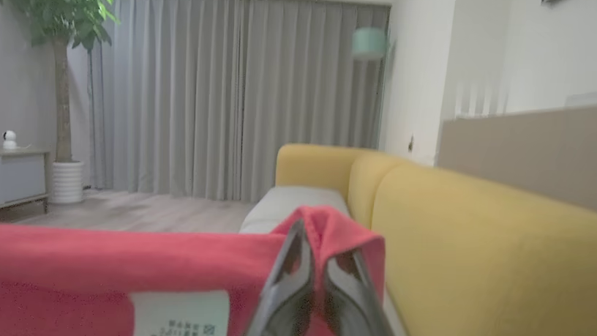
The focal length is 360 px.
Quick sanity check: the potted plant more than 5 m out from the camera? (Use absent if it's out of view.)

No

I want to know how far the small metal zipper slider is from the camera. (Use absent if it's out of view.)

absent

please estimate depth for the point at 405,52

2.77 m

